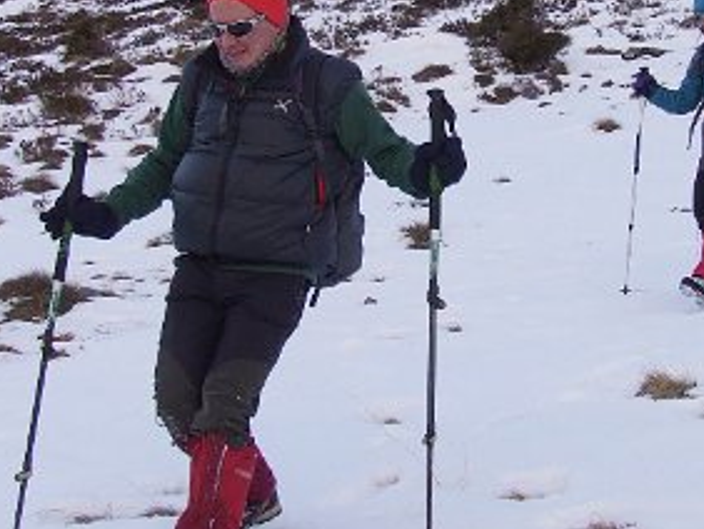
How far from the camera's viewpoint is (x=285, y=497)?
4770mm

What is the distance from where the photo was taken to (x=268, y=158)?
399 centimetres

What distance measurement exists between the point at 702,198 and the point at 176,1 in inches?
687

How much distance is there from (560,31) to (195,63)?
14.6 metres

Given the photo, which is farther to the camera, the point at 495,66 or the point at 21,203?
the point at 495,66

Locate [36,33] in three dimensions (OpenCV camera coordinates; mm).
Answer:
(-5925, -4411, 21710)

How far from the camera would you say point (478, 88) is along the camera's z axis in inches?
648

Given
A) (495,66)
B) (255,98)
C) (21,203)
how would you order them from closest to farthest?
(255,98)
(21,203)
(495,66)

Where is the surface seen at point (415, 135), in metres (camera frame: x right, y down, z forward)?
(0.84, -1.67, 14.16)

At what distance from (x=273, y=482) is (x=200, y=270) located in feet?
3.02

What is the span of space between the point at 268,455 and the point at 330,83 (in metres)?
2.11

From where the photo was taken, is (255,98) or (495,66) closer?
(255,98)

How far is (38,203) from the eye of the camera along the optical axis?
12.4 m

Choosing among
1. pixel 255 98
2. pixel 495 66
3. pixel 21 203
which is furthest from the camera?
pixel 495 66

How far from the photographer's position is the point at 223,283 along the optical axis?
160 inches

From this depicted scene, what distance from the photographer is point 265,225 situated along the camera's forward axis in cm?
399

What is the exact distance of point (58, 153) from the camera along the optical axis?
1431cm

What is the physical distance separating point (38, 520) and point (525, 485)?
2004 mm

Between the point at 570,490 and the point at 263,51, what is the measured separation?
2.03 m

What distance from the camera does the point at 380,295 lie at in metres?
8.65

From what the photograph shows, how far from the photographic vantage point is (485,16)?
61.9ft

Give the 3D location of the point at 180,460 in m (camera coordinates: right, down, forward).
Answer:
(-0.80, 0.93, 5.42)
